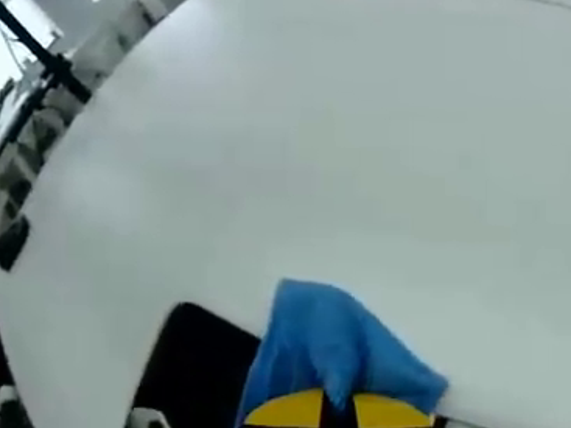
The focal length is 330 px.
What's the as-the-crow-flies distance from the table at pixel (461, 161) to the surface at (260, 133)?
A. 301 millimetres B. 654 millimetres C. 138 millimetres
C. 138 millimetres

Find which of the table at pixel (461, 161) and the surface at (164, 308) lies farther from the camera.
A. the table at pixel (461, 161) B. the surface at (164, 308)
B. the surface at (164, 308)

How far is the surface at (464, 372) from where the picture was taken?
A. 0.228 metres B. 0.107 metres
B. 0.107 metres

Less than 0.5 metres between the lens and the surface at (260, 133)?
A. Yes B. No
A. Yes

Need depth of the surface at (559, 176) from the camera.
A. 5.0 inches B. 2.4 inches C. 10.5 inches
A. 5.0 inches

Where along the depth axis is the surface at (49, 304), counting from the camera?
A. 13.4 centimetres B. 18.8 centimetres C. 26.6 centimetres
C. 26.6 centimetres

